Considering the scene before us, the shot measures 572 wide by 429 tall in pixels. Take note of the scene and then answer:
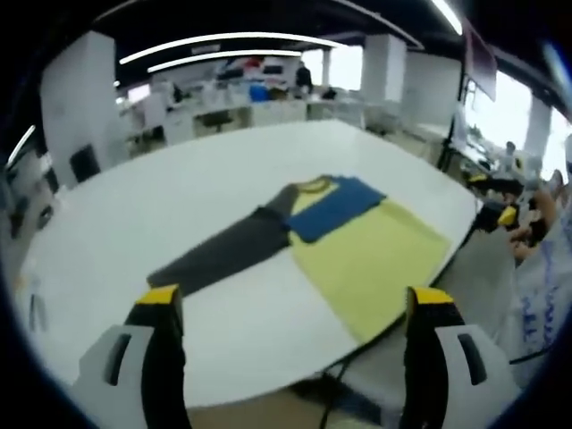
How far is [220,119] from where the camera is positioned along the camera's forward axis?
292.0 cm

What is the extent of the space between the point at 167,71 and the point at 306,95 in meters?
5.405

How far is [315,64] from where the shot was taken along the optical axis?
16.869 feet

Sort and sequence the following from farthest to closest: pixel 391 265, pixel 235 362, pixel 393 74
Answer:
pixel 393 74 > pixel 391 265 > pixel 235 362

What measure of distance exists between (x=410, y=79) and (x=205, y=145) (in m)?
5.421

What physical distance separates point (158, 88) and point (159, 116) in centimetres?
233.1

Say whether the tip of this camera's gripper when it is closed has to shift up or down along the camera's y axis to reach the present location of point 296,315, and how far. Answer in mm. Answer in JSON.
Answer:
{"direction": "down", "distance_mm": 121}

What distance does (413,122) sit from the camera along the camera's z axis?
397.4 cm

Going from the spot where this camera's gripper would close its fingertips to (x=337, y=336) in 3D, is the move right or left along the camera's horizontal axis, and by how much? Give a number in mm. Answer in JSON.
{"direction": "right", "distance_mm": 72}

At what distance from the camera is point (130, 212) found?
45.1 cm

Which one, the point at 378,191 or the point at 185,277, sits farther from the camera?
the point at 378,191

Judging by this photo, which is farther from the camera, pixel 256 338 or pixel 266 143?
pixel 266 143

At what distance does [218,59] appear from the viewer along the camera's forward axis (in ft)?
15.376

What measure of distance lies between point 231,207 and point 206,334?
0.324 metres

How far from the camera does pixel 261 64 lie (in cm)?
527.0

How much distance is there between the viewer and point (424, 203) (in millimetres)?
522

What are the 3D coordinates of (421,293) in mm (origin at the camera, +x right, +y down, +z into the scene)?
(73, 48, 82)

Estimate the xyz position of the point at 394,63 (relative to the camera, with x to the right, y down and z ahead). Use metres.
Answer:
(2.353, -3.346, 2.944)

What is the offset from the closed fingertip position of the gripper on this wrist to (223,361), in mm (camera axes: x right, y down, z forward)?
(-99, 176, 76)

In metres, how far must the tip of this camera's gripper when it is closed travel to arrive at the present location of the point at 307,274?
0.222

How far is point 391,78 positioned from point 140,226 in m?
4.925

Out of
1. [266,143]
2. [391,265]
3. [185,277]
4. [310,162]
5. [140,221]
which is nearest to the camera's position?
[185,277]

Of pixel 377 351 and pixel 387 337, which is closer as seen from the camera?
pixel 377 351

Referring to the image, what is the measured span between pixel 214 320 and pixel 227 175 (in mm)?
481

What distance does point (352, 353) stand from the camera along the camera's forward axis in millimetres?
221

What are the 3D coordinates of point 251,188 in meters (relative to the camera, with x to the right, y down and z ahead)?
(-0.123, -0.062, 0.559)

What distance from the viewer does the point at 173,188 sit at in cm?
55.6
